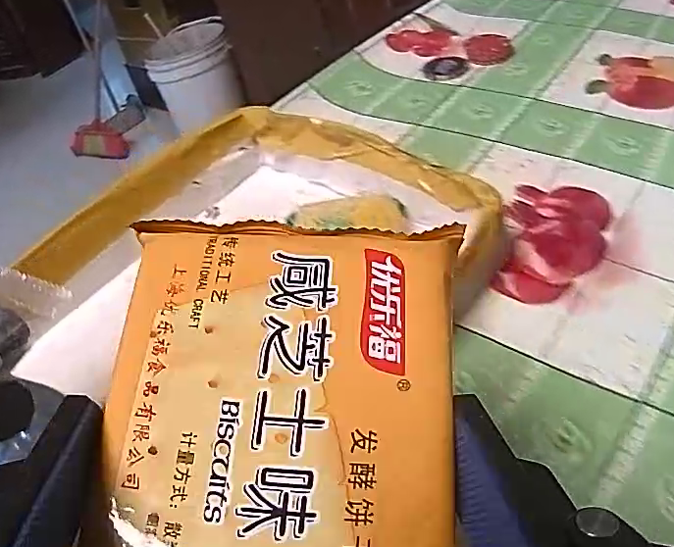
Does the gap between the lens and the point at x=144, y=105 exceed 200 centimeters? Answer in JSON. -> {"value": true}
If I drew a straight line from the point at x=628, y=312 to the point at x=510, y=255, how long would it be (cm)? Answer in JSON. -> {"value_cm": 7}
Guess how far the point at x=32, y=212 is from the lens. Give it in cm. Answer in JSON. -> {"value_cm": 205}
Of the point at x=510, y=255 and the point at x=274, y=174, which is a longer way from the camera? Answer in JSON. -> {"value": "point at x=274, y=174"}
